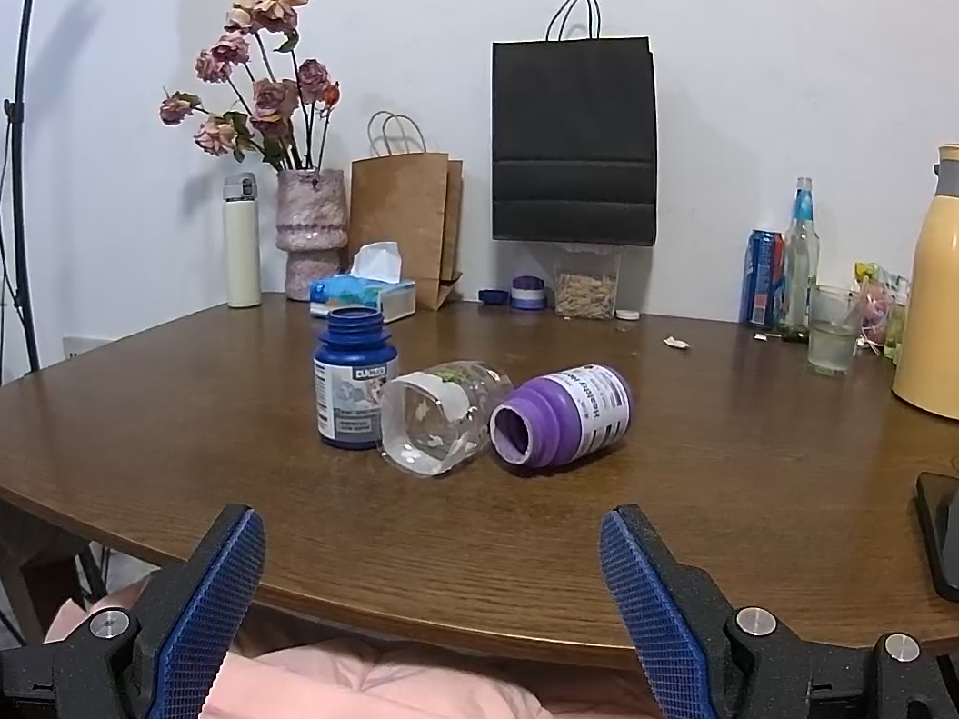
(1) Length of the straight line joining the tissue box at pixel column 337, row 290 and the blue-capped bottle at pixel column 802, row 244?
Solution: Roughly 76.4 cm.
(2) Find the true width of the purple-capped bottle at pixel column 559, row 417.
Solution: Roughly 6.1 cm.
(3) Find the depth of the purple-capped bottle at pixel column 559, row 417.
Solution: Roughly 35.7 cm.
